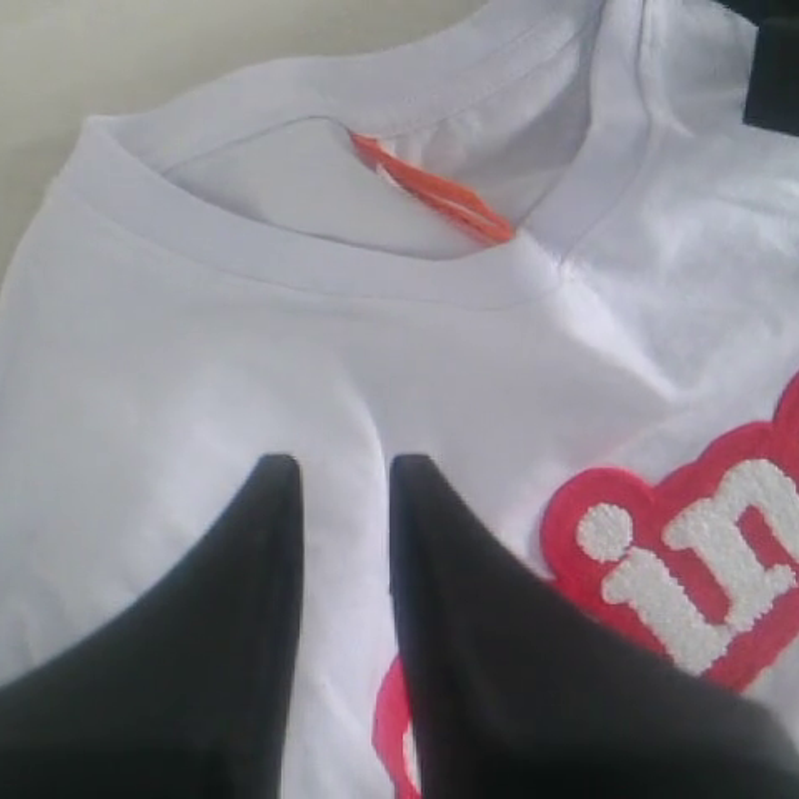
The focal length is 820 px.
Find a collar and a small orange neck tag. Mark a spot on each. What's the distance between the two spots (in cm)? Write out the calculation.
Collar: pixel (300, 267), depth ≈ 22.8 cm
Small orange neck tag: pixel (433, 187), depth ≈ 23.7 cm
Gap in the image plane ≈ 4.5 cm
Depth gap = 23.7 − 22.8 = 0.9 cm
Distance = √(gap in the image plane² + depth gap²) = √(4.5² + 0.9²) = 4.6 cm
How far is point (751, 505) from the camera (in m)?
0.26
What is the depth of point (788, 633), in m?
0.27
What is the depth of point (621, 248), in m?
0.25
